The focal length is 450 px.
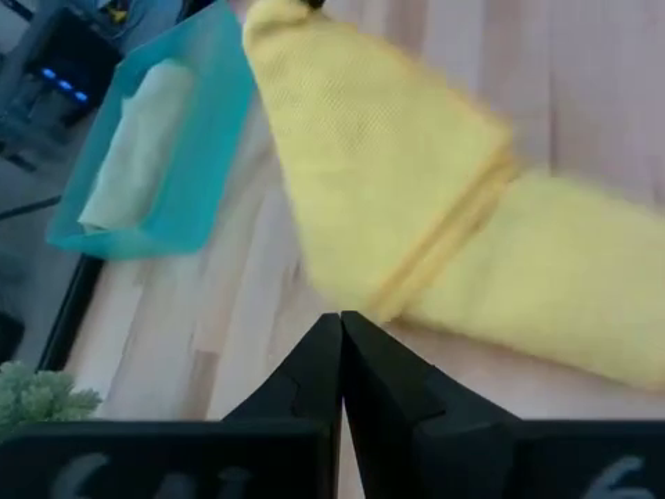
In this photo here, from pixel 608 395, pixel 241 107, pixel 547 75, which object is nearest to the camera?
pixel 608 395

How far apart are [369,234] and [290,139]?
0.204 ft

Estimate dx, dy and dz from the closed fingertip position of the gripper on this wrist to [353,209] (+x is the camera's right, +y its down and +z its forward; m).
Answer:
(0.009, -0.040, 0.117)

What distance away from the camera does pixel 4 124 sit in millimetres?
2905

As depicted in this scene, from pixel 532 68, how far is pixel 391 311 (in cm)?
18.0

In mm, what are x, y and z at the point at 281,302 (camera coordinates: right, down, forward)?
(-37, 38, 316)

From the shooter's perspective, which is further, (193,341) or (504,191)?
(193,341)

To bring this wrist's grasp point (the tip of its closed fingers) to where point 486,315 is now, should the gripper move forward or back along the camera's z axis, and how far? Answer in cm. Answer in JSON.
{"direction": "forward", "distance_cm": 9.9}

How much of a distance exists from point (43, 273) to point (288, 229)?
8.164 ft

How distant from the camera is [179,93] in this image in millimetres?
457

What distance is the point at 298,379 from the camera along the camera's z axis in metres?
0.070

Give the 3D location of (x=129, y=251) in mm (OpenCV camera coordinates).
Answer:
(-195, 2, 415)

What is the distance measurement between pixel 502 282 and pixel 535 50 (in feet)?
0.568

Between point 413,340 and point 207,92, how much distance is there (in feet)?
0.940

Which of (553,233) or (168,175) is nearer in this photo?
(553,233)

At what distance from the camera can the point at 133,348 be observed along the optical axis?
0.383 m

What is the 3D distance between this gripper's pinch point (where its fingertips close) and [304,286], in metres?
0.203

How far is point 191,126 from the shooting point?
38.0 centimetres

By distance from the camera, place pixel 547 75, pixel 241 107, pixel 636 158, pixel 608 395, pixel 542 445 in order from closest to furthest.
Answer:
pixel 542 445
pixel 608 395
pixel 636 158
pixel 547 75
pixel 241 107

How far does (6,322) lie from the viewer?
2171 millimetres

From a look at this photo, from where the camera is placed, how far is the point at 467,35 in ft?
1.081

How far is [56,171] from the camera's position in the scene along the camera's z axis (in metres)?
2.827

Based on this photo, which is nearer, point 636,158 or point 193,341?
point 636,158

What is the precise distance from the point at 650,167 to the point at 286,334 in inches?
8.73

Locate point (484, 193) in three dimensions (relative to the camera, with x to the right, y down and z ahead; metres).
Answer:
(0.071, -0.026, 0.219)

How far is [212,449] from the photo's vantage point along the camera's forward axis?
0.112 ft

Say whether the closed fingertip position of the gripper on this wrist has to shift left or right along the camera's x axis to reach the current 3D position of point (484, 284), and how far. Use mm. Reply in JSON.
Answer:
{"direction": "right", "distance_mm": 68}
